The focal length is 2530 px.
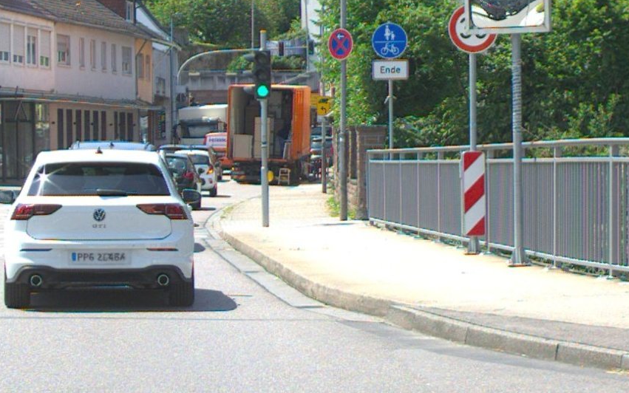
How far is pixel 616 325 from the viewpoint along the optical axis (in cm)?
1847

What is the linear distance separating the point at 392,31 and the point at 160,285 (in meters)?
20.1

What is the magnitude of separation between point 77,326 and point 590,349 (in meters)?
5.07

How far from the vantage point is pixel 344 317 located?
21221 mm

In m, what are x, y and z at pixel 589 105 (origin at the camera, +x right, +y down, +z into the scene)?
(5.03, -1.65, 46.59)

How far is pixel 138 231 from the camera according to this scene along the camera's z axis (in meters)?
22.3

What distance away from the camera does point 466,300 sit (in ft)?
69.6

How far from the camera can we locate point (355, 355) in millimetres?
17743

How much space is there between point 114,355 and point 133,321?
3390mm

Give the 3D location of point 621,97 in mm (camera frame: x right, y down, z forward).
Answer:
(5586, -1787, 46373)

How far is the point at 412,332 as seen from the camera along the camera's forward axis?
1991 centimetres

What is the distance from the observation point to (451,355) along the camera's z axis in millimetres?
17531

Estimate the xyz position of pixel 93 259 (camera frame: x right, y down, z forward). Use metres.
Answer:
(-1.93, 0.55, 22.05)

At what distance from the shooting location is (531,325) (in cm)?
1878

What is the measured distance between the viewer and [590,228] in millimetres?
25083
